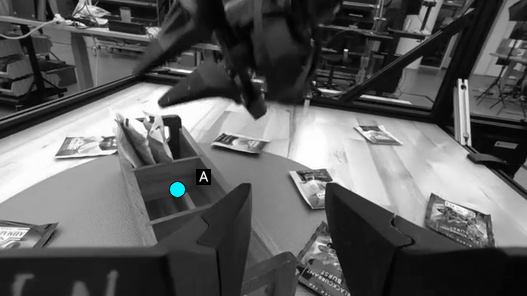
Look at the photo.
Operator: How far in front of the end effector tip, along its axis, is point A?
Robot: 0.138 meters.
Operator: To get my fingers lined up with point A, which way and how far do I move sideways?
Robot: 0.098 meters left.
